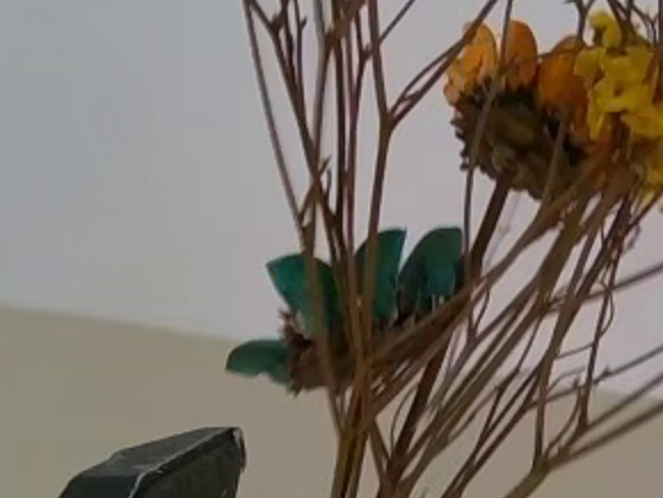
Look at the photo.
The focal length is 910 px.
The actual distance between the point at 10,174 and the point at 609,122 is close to 0.81 m.
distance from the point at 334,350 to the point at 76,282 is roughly 0.73 m
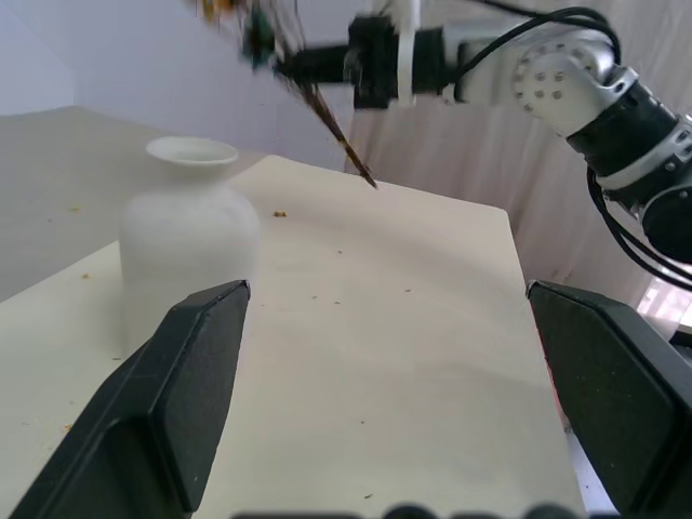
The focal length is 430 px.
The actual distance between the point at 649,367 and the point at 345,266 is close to 0.37 m.
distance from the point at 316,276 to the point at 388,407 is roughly 0.17 m
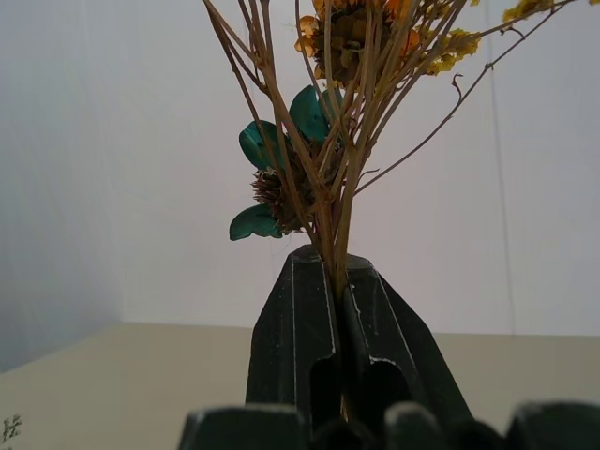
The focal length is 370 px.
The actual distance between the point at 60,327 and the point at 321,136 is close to 1.04 m.
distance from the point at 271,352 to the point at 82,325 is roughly 0.99 m
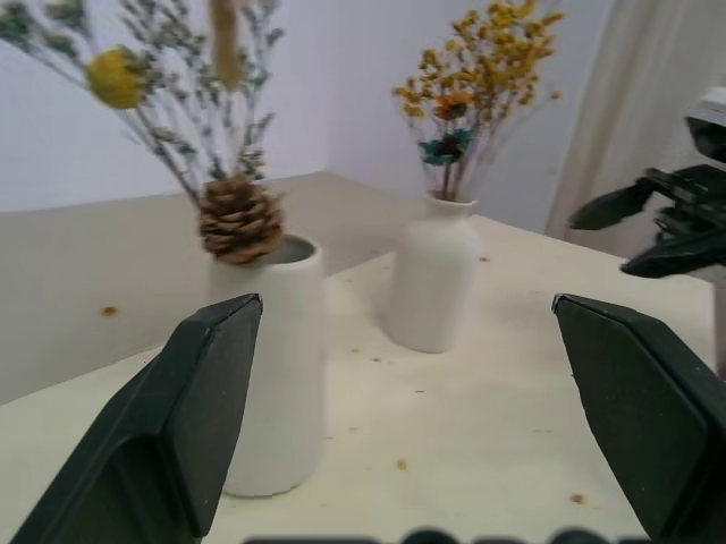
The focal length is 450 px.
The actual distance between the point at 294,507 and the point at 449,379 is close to 0.17 m.
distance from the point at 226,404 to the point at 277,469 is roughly 0.19 m
